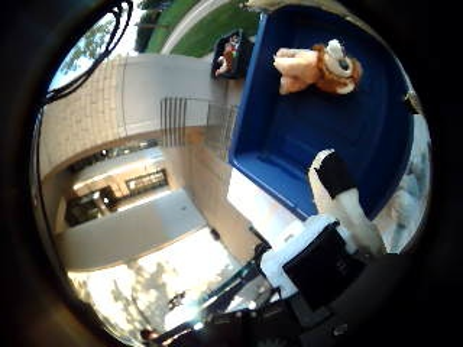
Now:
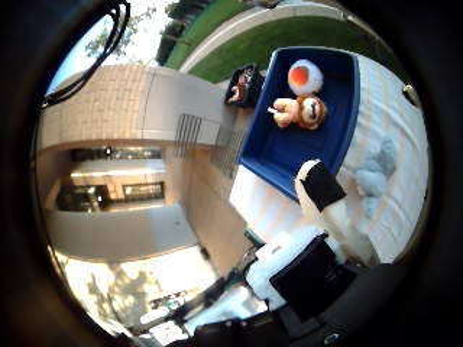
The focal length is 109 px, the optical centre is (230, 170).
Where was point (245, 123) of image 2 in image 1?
[238, 97]
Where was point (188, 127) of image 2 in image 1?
[173, 112]
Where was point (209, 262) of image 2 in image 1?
[220, 241]
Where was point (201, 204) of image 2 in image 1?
[204, 187]
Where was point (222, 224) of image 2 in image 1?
[227, 205]
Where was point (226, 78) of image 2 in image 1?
[211, 51]
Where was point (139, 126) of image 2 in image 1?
[120, 123]
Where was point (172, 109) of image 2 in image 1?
[152, 96]
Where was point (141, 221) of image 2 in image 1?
[149, 214]
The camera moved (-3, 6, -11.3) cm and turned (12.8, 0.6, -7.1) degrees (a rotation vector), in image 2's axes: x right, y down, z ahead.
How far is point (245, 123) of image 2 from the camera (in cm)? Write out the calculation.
Same point in image 1: (238, 97)
Lens distortion: too large to triangulate
Depth ≈ 140.6 cm
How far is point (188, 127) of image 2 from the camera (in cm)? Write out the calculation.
Same point in image 1: (173, 112)
Lens distortion: too large to triangulate
Depth ≈ 115.0 cm
